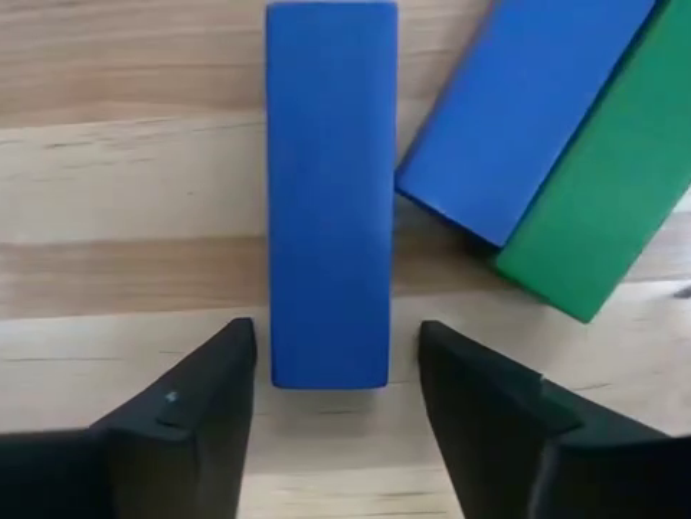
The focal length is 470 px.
1. In this camera frame, is the blue block at (330, 188) above or below where the gripper is pointing, i.e. should it move up or down?
up
2. In this camera frame, is the green block at (642, 159) above or below where the gripper is pointing, i.e. should it move up or down?
up
3. Estimate the distance from the camera to the green block at (642, 159). (in cm) Just the number.
8.7
